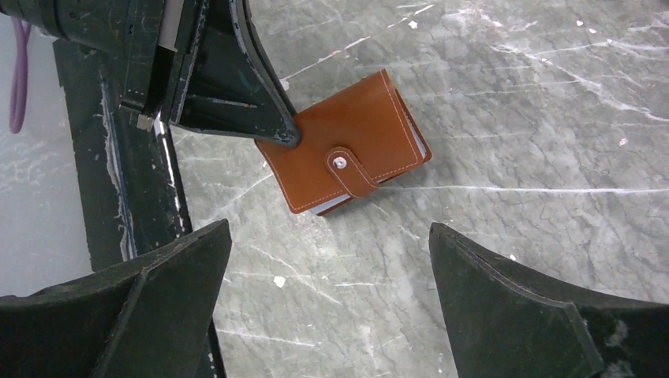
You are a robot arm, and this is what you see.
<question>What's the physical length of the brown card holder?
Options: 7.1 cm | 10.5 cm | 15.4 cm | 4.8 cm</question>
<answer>10.5 cm</answer>
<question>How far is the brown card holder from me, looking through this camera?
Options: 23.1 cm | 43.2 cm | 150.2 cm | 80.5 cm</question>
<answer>23.1 cm</answer>
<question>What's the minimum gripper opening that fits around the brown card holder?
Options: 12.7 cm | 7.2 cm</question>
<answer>7.2 cm</answer>
